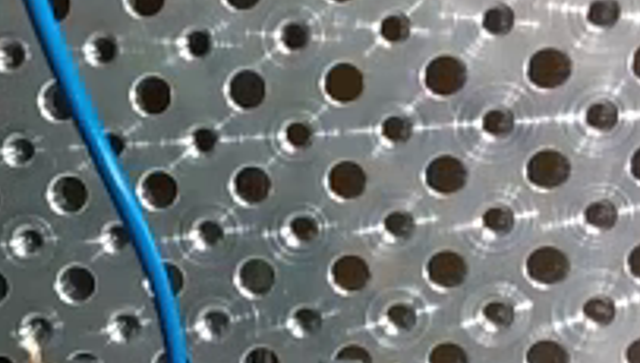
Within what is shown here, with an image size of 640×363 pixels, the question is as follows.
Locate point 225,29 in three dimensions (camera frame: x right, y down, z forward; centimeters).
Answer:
(-2.0, -3.1, 19.9)

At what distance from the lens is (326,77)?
20.2 centimetres

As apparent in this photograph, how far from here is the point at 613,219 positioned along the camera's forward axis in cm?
20.5

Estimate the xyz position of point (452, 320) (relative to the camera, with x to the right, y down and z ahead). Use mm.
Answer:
(28, 30, 206)

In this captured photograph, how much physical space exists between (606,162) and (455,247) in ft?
0.111

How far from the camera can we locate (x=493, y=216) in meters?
0.207

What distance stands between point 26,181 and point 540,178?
109 millimetres

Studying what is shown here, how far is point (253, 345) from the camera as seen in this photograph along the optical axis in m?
0.206

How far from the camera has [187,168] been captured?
0.661 feet

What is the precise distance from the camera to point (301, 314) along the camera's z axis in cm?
20.7

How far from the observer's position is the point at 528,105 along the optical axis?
0.661 feet

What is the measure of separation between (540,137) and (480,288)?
0.033 m

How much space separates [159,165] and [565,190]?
0.084m

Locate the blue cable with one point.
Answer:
(108,178)

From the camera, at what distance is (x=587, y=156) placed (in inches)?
7.98
